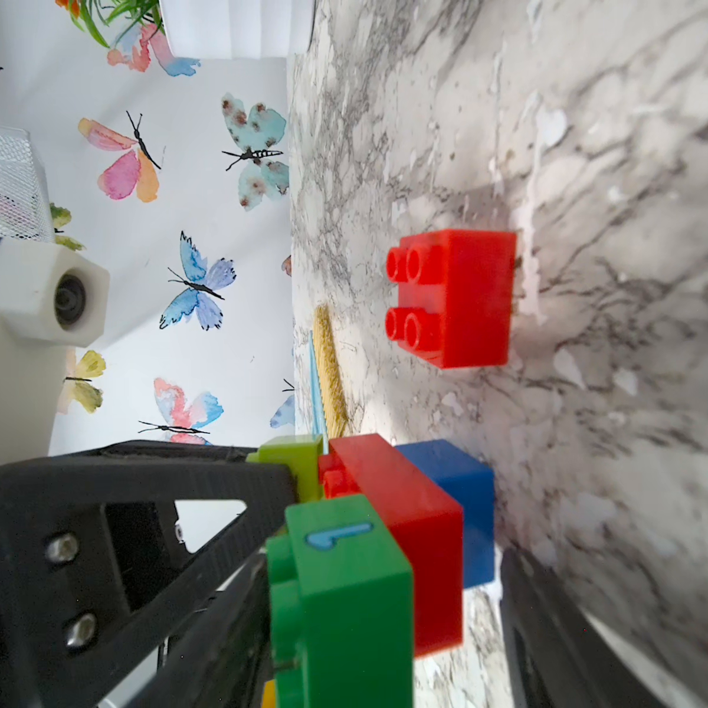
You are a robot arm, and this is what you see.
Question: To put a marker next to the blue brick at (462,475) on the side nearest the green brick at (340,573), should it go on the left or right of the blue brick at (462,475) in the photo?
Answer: Left.

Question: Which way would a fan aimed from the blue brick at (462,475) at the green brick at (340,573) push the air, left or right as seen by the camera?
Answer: Left.

